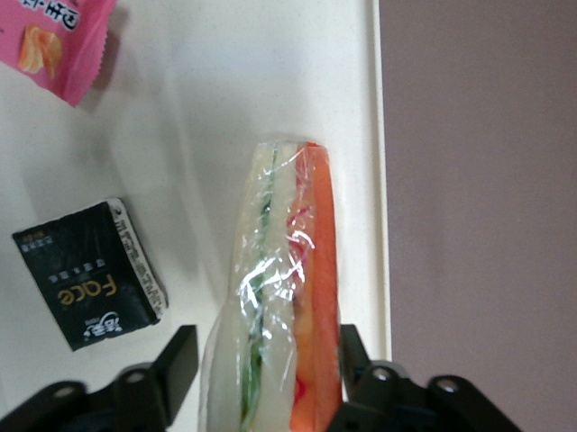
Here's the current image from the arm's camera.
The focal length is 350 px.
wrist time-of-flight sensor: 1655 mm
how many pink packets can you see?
there's one pink packet.
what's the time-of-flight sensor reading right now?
it's reading 1655 mm.
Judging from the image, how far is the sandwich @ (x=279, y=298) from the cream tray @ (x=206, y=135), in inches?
4.3
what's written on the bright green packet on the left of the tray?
that packet is black, not green, and it says face.
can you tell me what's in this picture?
a gripper is over a pale tray holding a clear-wrapped sandwich, a small black packet and part of a pink snack packet.
